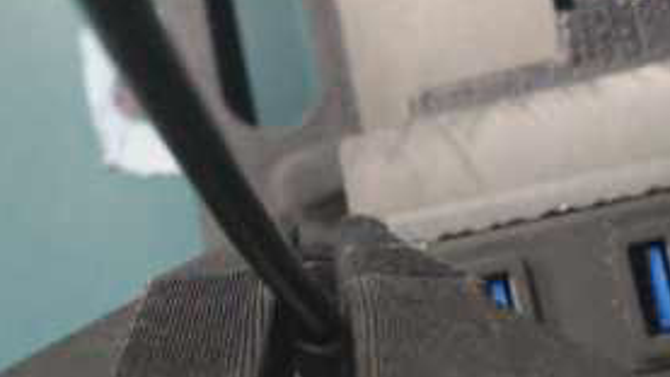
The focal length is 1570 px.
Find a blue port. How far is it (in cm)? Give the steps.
Pixel: (649, 257)
Endpoints: (646, 242), (667, 332)
Size in the image = √((667 - 646)² + (332 - 242)²) = 92 px
True size ≈ 1.2 cm
Depth = focal length · true size / size in the image = 1570 · 1.2 / 92 = 20.5 cm
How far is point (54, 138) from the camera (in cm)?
28.2
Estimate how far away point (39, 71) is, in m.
0.284
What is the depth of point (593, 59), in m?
0.218
